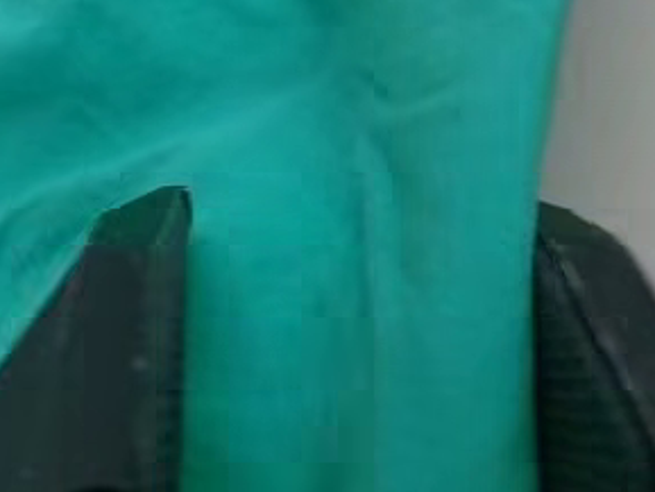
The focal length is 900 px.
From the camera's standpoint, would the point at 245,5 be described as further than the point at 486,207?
Yes

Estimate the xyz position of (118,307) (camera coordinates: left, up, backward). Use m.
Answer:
(0.016, -0.005, -0.068)

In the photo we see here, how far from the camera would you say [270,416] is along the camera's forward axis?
0.092 metres

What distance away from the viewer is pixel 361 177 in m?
0.091

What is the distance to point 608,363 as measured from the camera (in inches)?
2.66

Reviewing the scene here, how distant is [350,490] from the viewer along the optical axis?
0.082 m

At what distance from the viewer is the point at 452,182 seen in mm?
77

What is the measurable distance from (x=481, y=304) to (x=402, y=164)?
0.049 ft

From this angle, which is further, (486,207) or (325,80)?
(325,80)

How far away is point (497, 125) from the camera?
0.078 meters

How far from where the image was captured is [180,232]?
3.16 inches

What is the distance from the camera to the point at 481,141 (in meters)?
0.077

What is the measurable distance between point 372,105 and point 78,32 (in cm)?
5.1

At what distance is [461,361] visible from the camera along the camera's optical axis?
2.93 inches

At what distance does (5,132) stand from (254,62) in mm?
37

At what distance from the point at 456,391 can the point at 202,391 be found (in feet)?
0.102

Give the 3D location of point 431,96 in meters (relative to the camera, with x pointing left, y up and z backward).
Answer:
(-0.009, 0.013, -0.081)

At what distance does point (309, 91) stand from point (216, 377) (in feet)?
0.119

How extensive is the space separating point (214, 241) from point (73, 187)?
2.6 cm

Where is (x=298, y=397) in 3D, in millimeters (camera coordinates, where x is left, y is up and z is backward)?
(3, -15, -91)

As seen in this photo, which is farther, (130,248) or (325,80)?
(325,80)
